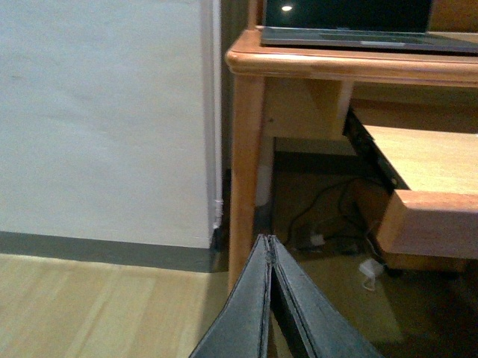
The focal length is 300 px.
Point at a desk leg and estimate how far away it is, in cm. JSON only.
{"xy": [248, 86], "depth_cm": 37.2}
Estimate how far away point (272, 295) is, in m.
0.084
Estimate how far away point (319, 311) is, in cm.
6.7
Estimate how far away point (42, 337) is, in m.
0.808
